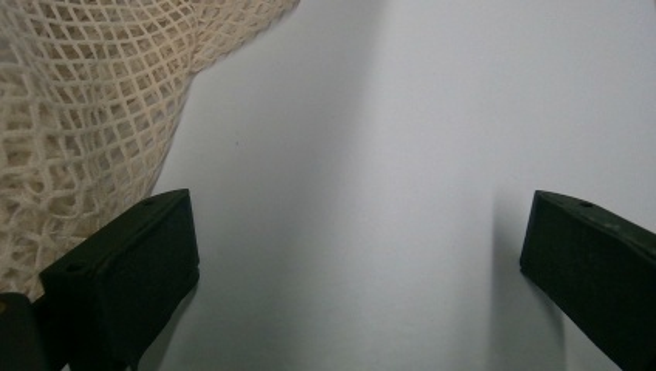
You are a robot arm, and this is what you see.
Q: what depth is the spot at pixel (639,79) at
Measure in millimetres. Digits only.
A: 128
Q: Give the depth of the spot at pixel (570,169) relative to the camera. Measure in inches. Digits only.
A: 4.4
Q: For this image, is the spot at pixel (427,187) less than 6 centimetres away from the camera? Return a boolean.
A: False
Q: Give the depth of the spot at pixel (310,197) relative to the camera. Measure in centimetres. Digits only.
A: 10.9
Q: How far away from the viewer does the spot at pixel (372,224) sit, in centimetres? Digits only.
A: 10.4
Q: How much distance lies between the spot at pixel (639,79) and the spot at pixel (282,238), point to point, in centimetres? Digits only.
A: 14.7
